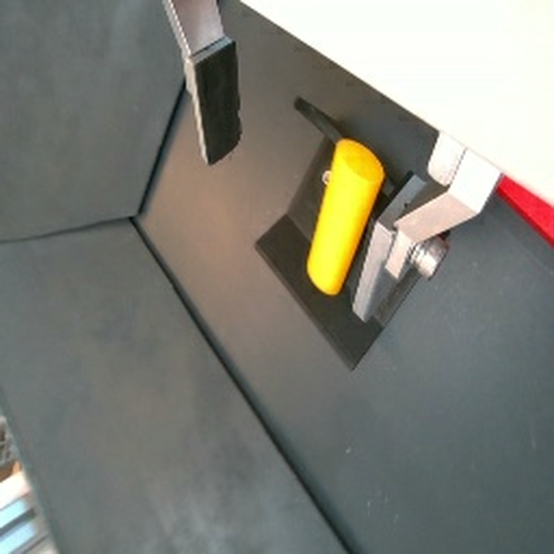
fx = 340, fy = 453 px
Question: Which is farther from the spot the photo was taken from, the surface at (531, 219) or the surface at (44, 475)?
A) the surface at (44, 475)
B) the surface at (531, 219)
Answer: A)

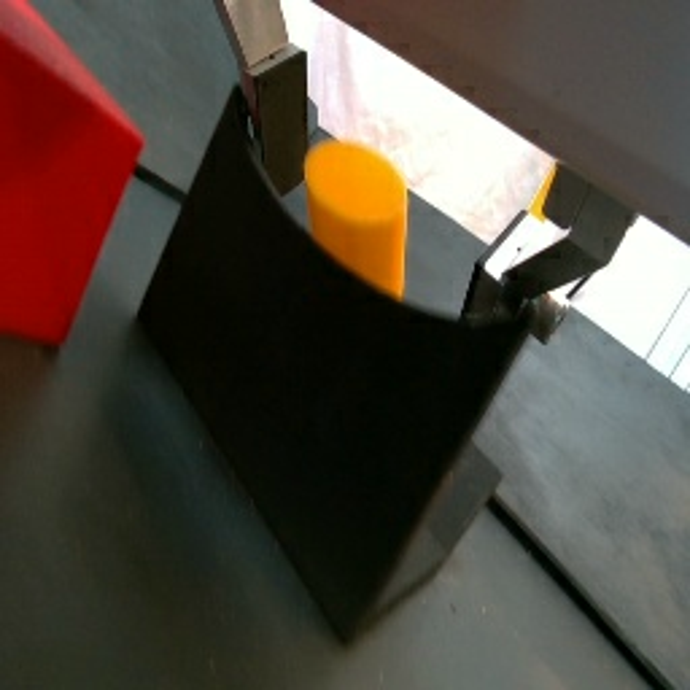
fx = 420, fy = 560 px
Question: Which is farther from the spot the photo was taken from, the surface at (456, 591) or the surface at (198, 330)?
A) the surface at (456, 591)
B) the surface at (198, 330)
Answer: A)

